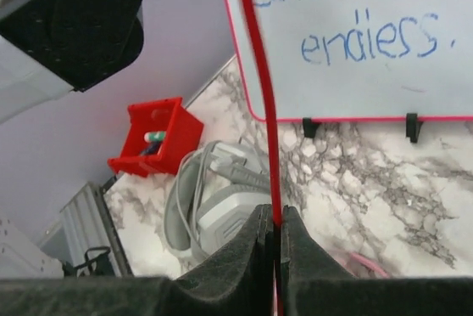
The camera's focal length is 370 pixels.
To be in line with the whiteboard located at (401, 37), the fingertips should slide 137 millimeters right.
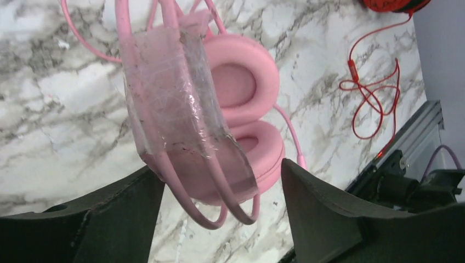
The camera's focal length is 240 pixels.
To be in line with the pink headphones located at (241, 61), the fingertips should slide 14 millimeters right.
